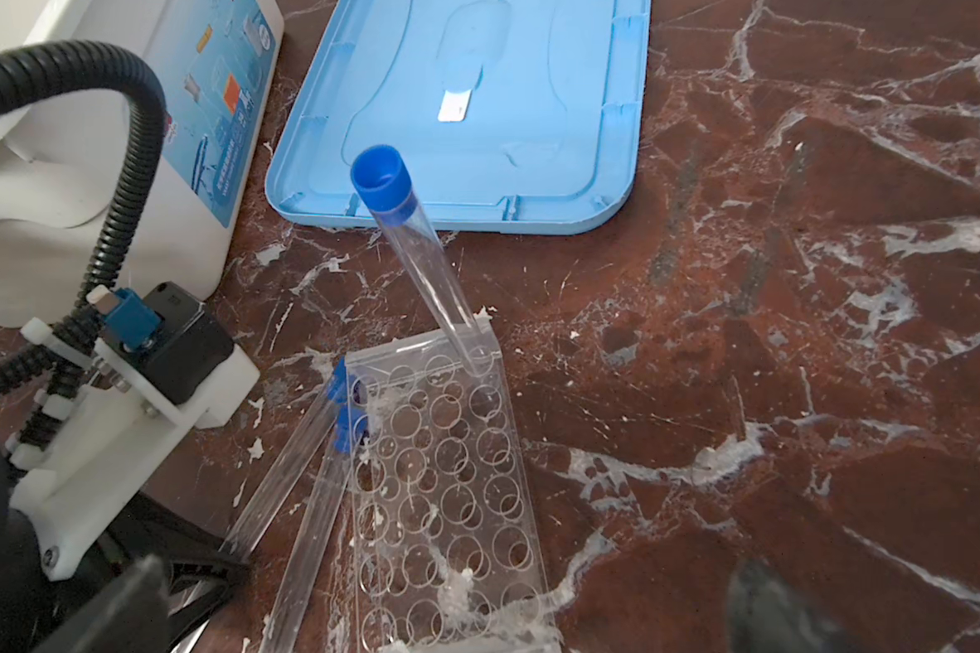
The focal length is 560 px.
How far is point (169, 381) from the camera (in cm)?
20.2
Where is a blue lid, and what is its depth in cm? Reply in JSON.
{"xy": [479, 65], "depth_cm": 40.4}
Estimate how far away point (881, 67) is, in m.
0.32
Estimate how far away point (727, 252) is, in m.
0.29
